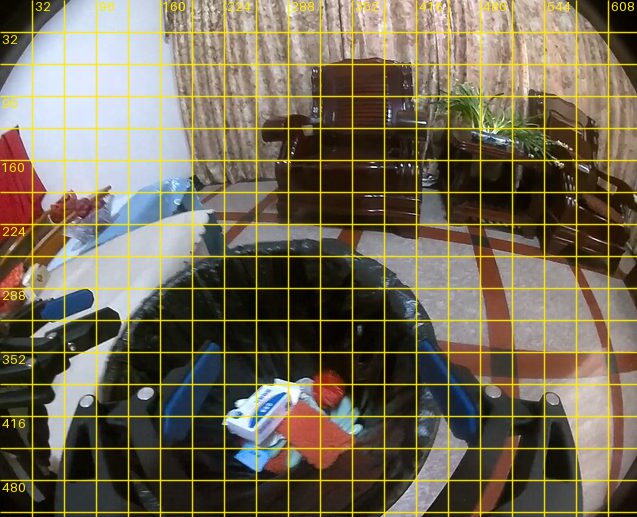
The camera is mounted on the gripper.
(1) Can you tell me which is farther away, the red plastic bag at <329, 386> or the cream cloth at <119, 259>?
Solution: The cream cloth.
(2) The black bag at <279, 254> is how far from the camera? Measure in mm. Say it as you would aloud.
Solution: Three hundred four millimetres.
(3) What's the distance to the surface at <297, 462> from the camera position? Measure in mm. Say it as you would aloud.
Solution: Two hundred eighty-eight millimetres.
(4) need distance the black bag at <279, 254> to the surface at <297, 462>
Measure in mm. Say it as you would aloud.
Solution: Three hundred fourteen millimetres.
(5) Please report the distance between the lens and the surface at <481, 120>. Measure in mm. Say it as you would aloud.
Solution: Nine hundred thirty-one millimetres.
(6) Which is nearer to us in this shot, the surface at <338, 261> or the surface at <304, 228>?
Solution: The surface at <338, 261>.
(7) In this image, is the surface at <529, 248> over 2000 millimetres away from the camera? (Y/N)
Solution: N.
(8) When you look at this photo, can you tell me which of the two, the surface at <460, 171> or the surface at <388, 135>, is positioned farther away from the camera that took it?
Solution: The surface at <388, 135>.
